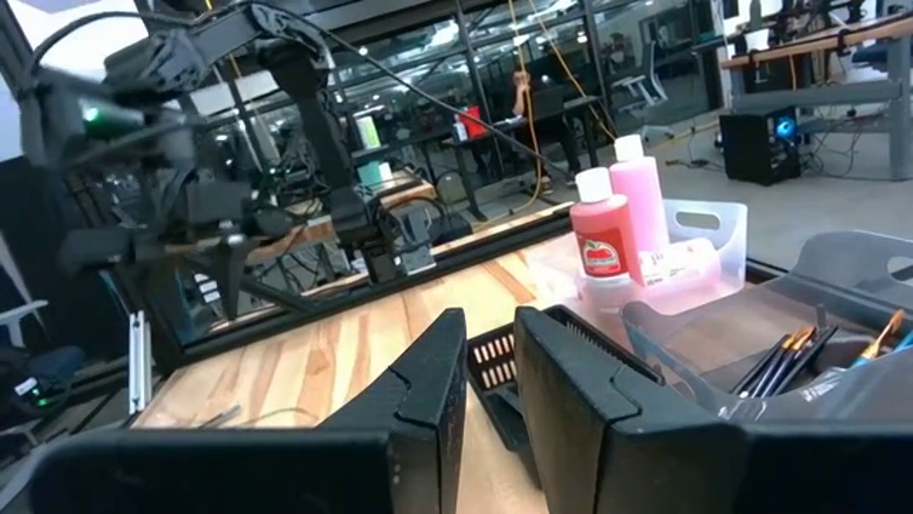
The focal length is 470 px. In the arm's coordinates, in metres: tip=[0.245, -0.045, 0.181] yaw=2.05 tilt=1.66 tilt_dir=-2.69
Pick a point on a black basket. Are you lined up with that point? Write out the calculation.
Black basket: pixel (490, 356)
Where the gripper would land if lowered vertically: below the picture
Gap right in the picture ≈ -0.026 m
Gap up in the picture ≈ 0.283 m
Picture right, in the arm's axes = (cos(yaw), sin(yaw)) = (cos(2.05), sin(2.05)) = (-0.461, 0.887)
Picture up, in the arm's axes = (-sin(yaw), cos(yaw)) = (-0.887, -0.461)
Move = gap right · picture right + gap up · picture up = -0.026 · (-0.461, 0.887) + 0.283 · (-0.887, -0.461) = (-0.239, -0.154) m
Target = tip + move = (0.245, -0.045) + (-0.239, -0.154) = (0.006, -0.199) m
Distance to move = √((-0.239)² + (-0.154)²) = 0.284 m
Lined up (within 0.02 m)? 0.284 ≥ 0.02, so no
